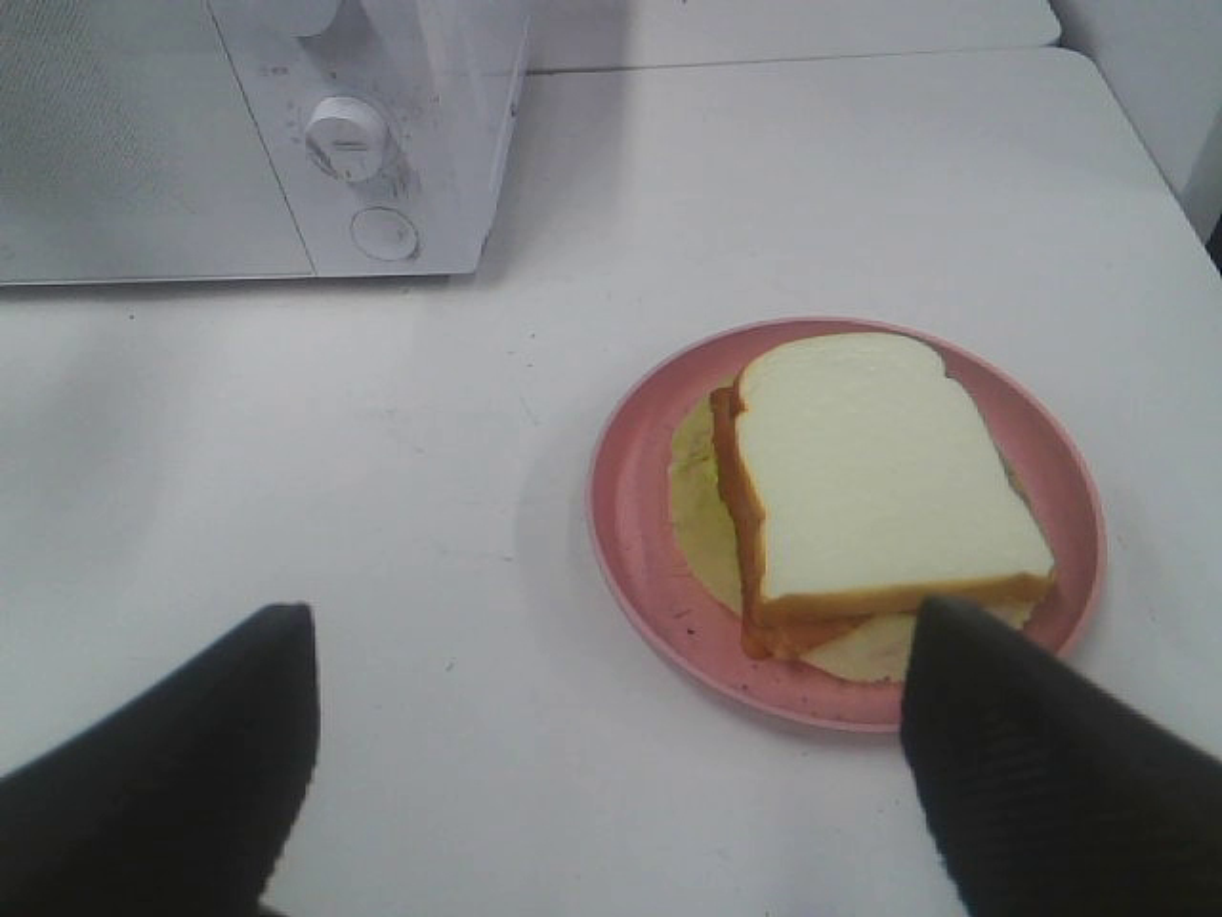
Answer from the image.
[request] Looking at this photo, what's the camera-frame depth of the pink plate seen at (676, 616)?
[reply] It's roughly 40 cm from the lens.
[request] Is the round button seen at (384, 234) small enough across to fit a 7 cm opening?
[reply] Yes
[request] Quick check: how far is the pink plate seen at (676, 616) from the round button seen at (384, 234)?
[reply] The distance is about 26 cm.
